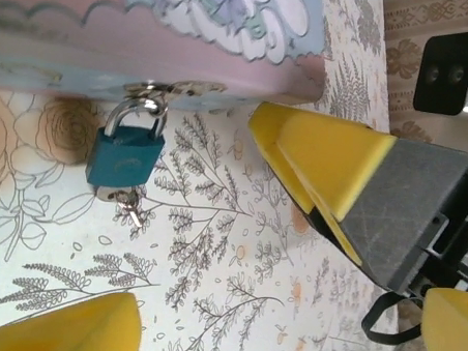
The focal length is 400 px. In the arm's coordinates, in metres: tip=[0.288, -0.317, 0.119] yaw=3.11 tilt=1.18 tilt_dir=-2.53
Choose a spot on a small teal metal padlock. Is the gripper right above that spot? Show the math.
Small teal metal padlock: pixel (126, 153)
Going straight down, the gripper lands at: (22, 279)
Gap right in the image ≈ 0.019 m
Gap up in the image ≈ 0.046 m
Image right, in the arm's axes = (cos(yaw), sin(yaw)) = (cos(3.11), sin(3.11)) = (-1.000, 0.032)
Image up, in the arm's axes = (-sin(yaw), cos(yaw)) = (-0.032, -1.000)
Move = gap right × image right + gap up × image up = 0.019 × (-1.000, 0.032) + 0.046 × (-0.032, -1.000) = (-0.020, -0.045) m
Target = tip + move = (0.288, -0.317) + (-0.020, -0.045) = (0.268, -0.362) m
Length of the move = √((-0.020)² + (-0.045)²) = 0.049 m
Lined up (within 0.02 m)? 0.049 ≥ 0.02, so no
